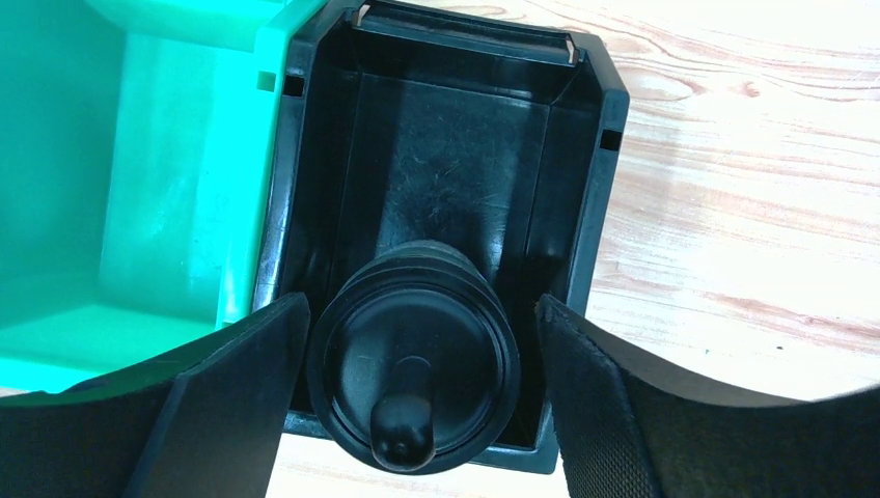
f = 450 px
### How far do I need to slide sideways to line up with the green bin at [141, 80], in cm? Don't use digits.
left fifteen centimetres

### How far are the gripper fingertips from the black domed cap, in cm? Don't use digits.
three centimetres

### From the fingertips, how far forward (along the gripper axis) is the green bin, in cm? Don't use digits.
thirteen centimetres

